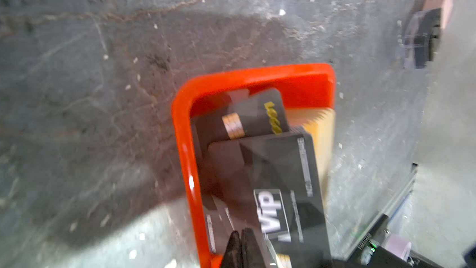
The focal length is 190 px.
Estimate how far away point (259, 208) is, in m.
0.103
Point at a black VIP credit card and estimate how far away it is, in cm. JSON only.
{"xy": [266, 171], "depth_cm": 9.5}
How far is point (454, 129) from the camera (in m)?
0.437
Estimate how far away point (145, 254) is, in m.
0.107
